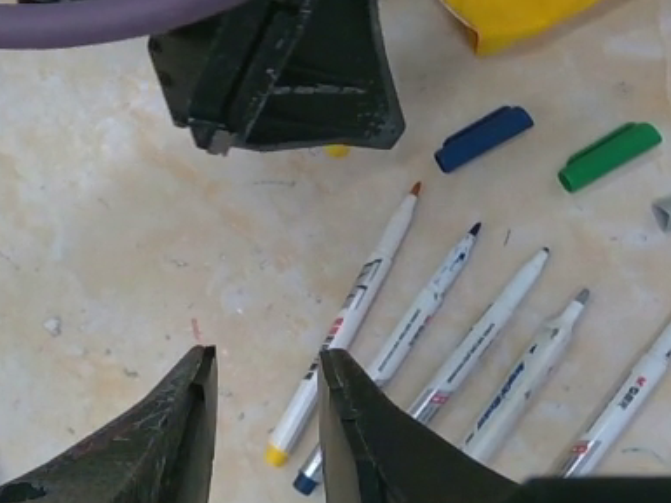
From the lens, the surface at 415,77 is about 311 millimeters away.
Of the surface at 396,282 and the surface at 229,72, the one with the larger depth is the surface at 396,282.
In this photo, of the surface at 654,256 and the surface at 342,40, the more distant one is the surface at 654,256.
